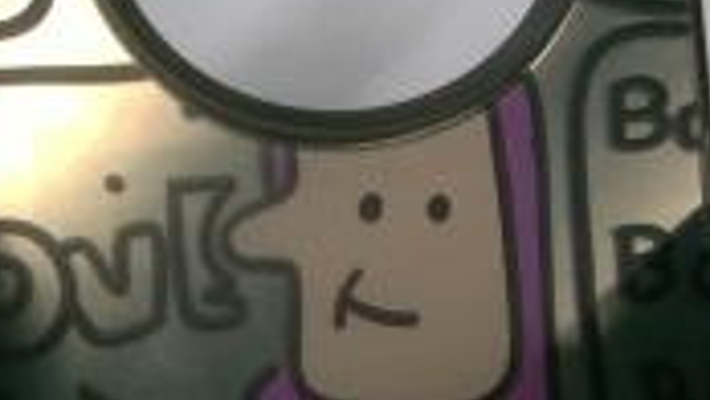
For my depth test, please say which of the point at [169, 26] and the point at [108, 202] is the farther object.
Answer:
Probably the point at [169, 26].
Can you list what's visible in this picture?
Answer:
I can see a cartoon face with purple along its sides, a round pale shape with a dark rim, dark outlined lettering, and a shiny metallic-looking surface.
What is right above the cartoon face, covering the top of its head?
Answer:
A round, pale grey shape with a dark rim sits over the top of the cartoon face.
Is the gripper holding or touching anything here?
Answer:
No gripper fingers can be clearly seen, so I can't tell that anything is being held or touched.
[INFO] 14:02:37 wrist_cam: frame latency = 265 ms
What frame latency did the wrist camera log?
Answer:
The logged frame latency was 265 ms.
